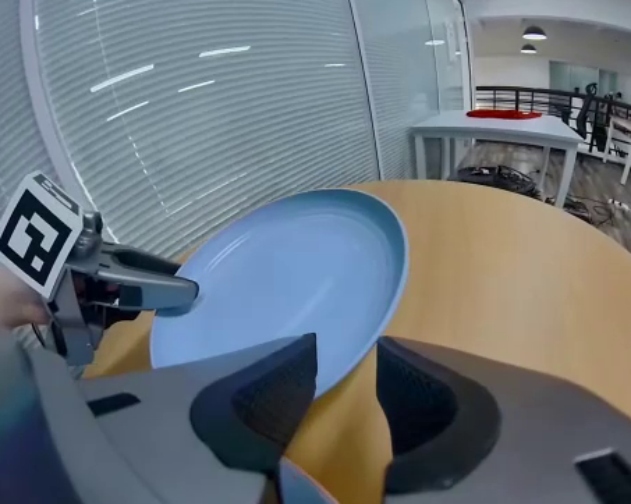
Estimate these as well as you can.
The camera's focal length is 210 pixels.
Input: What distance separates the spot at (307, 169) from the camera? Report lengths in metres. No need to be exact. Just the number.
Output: 0.79
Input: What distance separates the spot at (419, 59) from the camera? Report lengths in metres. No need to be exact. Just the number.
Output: 1.05
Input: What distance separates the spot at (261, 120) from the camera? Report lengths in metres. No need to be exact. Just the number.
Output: 0.61
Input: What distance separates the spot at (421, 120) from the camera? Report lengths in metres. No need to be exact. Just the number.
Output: 1.28
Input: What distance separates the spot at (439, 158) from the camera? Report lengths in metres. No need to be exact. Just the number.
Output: 1.80
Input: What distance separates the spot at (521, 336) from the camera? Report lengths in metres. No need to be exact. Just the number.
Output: 0.15
